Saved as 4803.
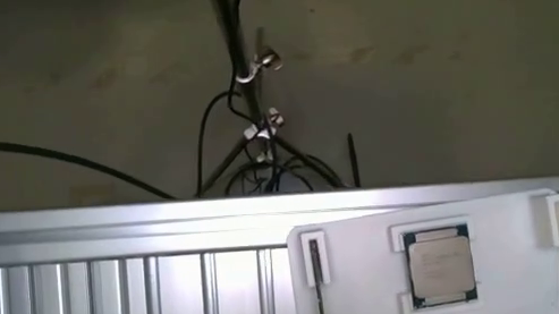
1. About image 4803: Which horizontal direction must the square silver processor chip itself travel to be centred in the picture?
Left
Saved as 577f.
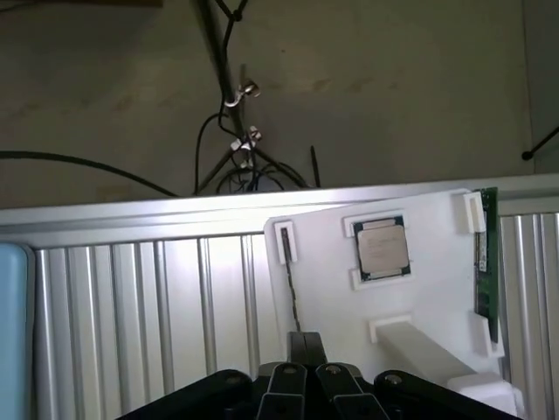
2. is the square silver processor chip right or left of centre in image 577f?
Right
